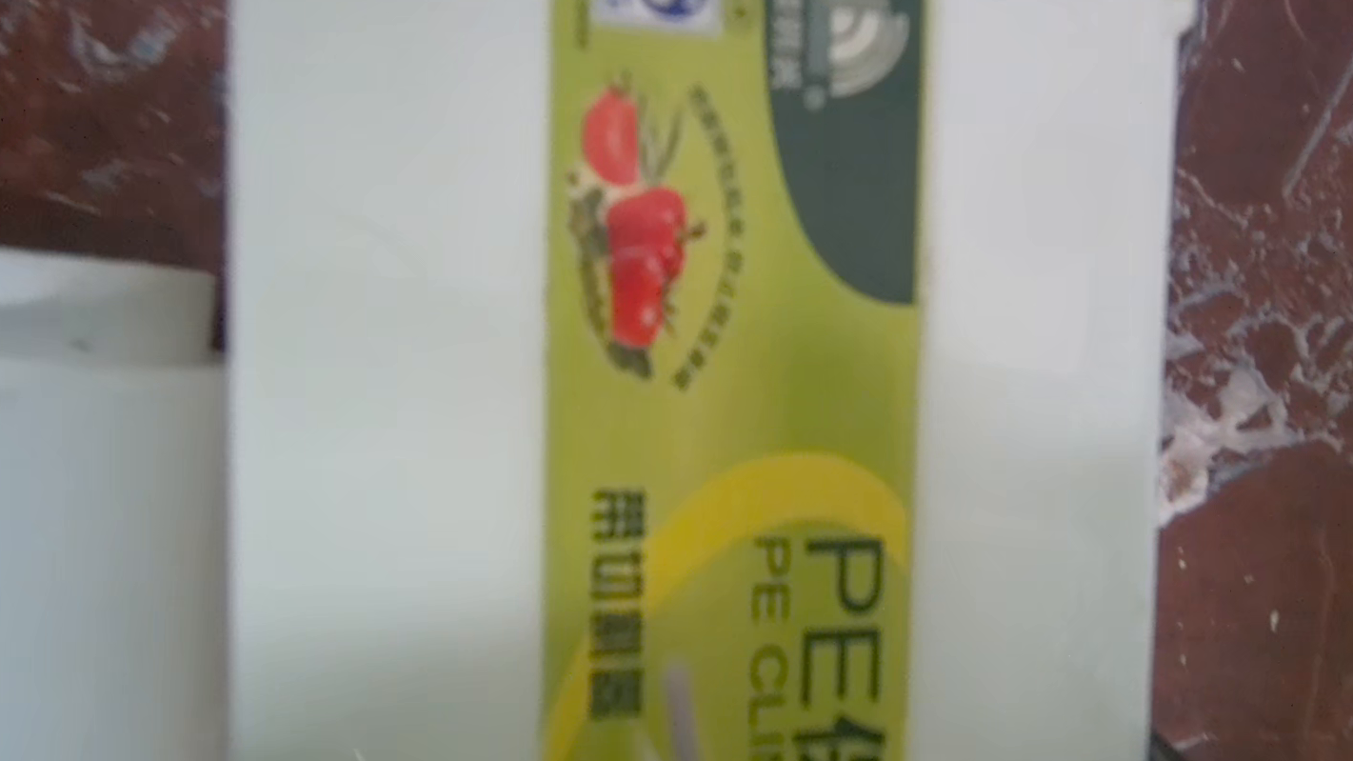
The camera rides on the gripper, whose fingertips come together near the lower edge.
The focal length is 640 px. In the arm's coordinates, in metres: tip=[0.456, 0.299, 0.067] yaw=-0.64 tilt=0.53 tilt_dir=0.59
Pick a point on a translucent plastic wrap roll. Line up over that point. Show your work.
Translucent plastic wrap roll: at (35, 476)
Spot straight below the gripper: (709, 602)
Offset right in the picture ≈ -0.092 m
Offset up in the picture ≈ 0.034 m
Picture right, in the arm's axes = (cos(yaw), sin(yaw)) = (cos(-0.64), sin(-0.64)) = (0.802, -0.597)
Picture up, in the arm's axes = (-sin(yaw), cos(yaw)) = (0.597, 0.802)
Move = offset right * picture right + offset up * picture up = -0.092 * (0.802, -0.597) + 0.034 * (0.597, 0.802) = (-0.053, 0.082) m
New position = tip + move = (0.456, 0.299) + (-0.053, 0.082) = (0.403, 0.381) m
Length of the move = sqrt((-0.053)^2 + 0.082^2) = 0.098 m
Already lined up (within 0.02 m)? 0.098 >= 0.02, so no
